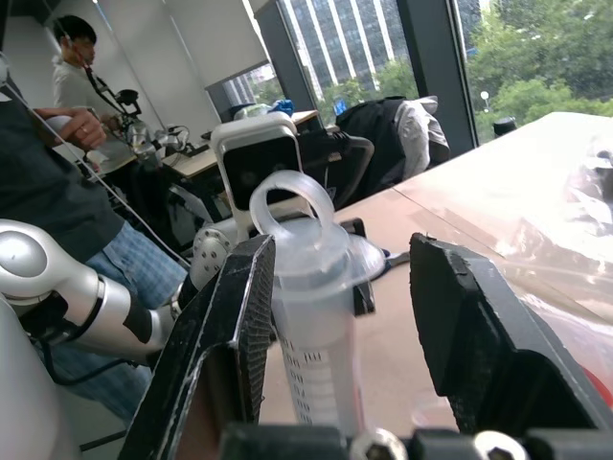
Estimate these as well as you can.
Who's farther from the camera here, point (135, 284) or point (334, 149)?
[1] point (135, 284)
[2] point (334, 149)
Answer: [1] point (135, 284)
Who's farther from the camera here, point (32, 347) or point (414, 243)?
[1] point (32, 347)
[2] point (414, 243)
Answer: [1] point (32, 347)
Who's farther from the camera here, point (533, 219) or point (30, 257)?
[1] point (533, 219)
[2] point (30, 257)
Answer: [1] point (533, 219)
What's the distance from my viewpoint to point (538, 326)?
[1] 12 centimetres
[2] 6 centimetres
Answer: [2] 6 centimetres
